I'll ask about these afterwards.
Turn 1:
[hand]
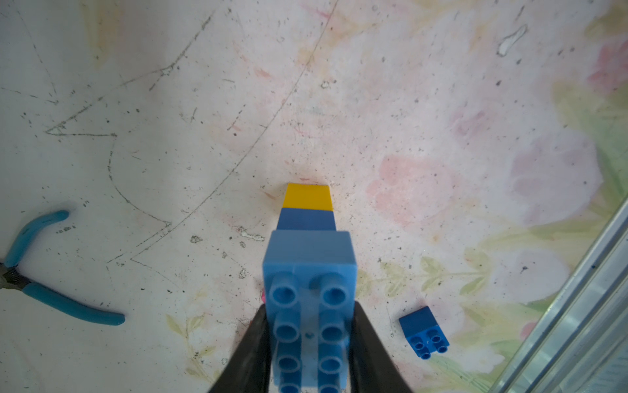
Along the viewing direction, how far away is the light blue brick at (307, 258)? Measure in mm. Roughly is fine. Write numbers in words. seventy-five millimetres
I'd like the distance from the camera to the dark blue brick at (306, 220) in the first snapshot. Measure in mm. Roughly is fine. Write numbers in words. one hundred twenty-four millimetres
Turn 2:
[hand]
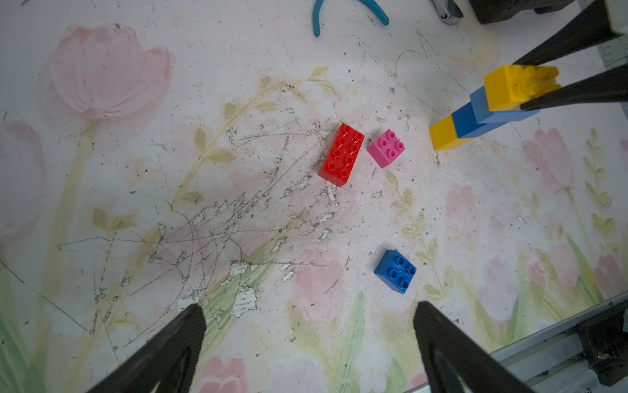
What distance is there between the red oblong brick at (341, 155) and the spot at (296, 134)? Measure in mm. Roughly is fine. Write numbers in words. sixty millimetres
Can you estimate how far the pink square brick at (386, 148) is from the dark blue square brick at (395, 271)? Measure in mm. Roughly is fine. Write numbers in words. one hundred thirty-three millimetres
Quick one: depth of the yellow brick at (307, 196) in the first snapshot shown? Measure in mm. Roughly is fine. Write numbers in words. one hundred fifty-one millimetres
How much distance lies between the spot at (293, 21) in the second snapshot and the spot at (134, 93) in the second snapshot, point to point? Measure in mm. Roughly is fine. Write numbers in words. two hundred eleven millimetres
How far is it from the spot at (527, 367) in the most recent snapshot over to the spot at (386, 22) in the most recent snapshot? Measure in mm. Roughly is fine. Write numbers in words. four hundred seventy-one millimetres
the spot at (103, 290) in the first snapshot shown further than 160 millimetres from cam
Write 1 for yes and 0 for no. 1
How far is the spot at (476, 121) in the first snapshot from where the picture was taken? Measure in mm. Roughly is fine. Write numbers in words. one hundred fifty-one millimetres
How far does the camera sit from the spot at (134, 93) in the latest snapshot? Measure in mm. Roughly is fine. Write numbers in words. two hundred thirty-three millimetres
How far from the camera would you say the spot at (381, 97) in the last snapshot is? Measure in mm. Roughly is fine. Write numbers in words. three hundred six millimetres
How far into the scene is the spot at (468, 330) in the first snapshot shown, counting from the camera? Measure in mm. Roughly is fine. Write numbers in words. two hundred twenty-seven millimetres
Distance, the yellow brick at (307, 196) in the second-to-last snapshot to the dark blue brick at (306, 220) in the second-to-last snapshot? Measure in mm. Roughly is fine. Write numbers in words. twenty-nine millimetres
